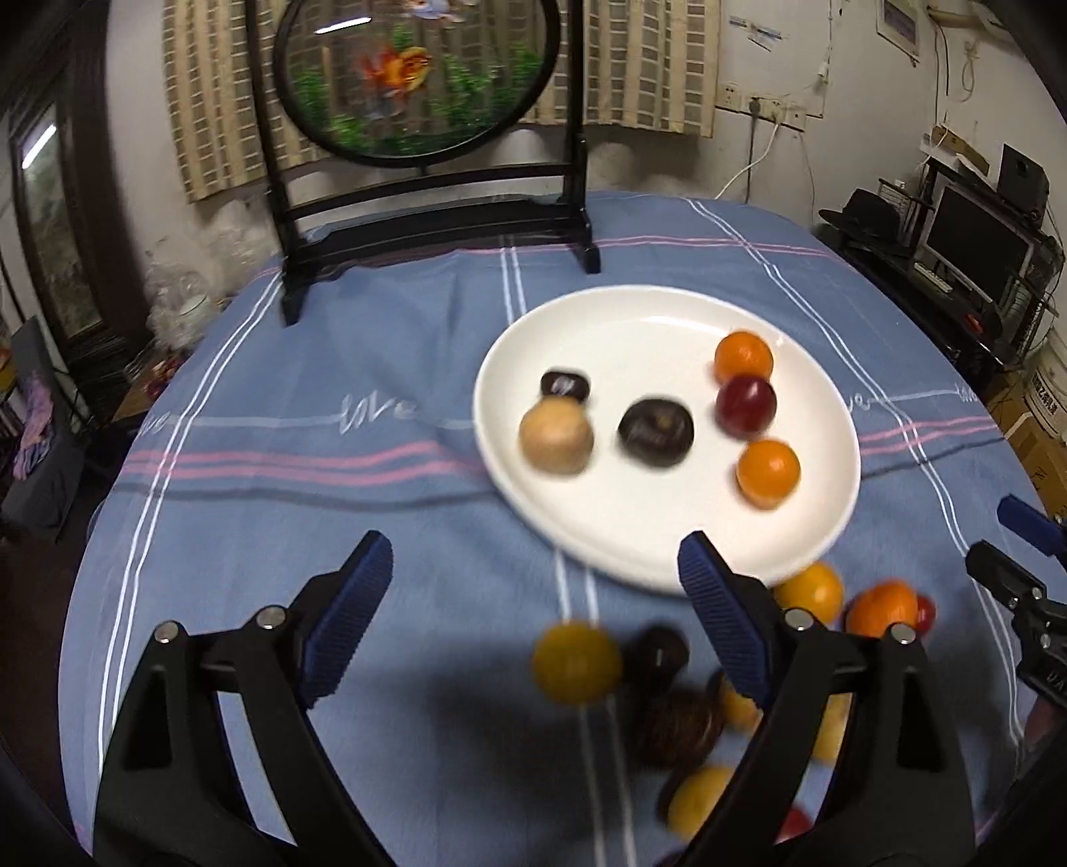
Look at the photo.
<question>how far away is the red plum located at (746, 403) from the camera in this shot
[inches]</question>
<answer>9.0in or so.</answer>
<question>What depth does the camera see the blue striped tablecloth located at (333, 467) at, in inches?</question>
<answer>The camera is 9.6in from the blue striped tablecloth located at (333, 467).</answer>
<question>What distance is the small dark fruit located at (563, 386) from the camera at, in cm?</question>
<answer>Somewhere near 25.2cm.</answer>
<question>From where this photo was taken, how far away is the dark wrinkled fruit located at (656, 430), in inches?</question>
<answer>8.9in or so.</answer>
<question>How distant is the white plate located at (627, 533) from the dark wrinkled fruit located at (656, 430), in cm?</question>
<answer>The distance is about 6.1cm.</answer>
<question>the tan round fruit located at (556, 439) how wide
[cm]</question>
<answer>About 4.2cm.</answer>
